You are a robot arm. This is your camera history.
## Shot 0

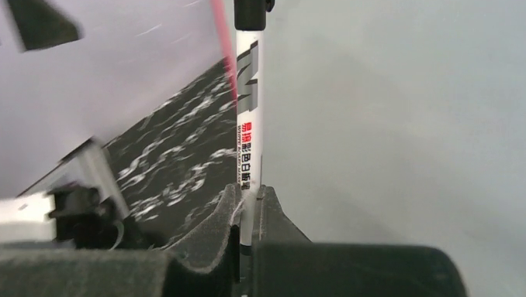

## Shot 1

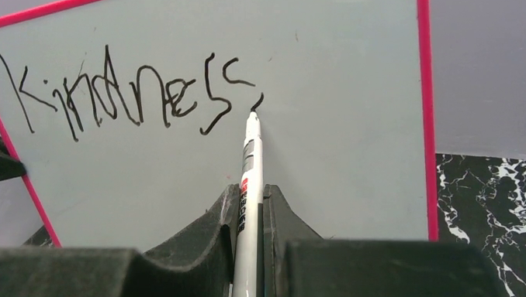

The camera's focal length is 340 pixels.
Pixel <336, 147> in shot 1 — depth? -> 7.8 inches.
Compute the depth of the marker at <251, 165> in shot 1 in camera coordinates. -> About 6.2 inches.
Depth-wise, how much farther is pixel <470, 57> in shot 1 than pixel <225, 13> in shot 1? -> That's about 12.5 inches.
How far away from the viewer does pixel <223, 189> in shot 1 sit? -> Somewhere near 9.0 inches.
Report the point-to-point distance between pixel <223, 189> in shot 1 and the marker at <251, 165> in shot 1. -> It comes to 3.1 inches.
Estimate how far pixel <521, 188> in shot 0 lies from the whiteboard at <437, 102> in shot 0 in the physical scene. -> approx 2.7 inches
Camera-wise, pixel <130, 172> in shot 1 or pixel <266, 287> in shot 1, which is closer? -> The closer one is pixel <266, 287> in shot 1.
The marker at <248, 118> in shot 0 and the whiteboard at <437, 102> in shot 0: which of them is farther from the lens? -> Looks like the whiteboard.
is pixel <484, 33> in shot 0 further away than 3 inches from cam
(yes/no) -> Yes
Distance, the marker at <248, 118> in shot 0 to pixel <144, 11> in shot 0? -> Best guess: 27.9 inches.
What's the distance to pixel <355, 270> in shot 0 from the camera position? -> It's 1.3 inches away.
